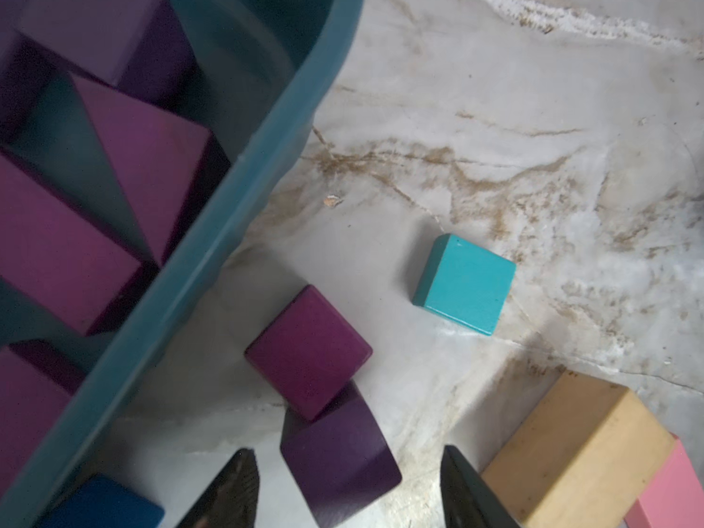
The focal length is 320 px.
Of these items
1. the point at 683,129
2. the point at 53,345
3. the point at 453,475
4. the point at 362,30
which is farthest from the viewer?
the point at 683,129

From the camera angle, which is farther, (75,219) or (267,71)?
(267,71)

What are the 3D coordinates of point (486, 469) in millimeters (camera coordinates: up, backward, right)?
(-80, -128, 56)

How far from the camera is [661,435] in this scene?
11.2 centimetres

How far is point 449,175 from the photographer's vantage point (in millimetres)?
136

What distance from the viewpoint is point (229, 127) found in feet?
0.399

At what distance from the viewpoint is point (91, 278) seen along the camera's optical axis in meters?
0.096

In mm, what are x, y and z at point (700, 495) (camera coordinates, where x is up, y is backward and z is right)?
(-90, -129, 145)

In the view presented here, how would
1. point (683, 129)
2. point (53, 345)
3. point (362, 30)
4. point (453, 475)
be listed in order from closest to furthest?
point (453, 475), point (53, 345), point (362, 30), point (683, 129)

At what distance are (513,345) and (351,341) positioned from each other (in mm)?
78

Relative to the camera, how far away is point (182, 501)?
0.366 feet

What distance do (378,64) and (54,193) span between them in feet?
0.403

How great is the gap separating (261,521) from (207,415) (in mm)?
43

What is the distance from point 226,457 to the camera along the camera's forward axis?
0.378ft

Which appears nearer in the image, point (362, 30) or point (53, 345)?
point (53, 345)

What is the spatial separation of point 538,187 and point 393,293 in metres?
0.079

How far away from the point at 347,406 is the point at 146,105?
0.325 feet

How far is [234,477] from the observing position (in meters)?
0.077

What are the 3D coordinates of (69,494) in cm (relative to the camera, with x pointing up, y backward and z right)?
(-7.5, -10.6, -9.8)

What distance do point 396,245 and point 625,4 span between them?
15.3cm

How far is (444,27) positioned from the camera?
139mm

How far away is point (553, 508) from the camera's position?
10.3 cm
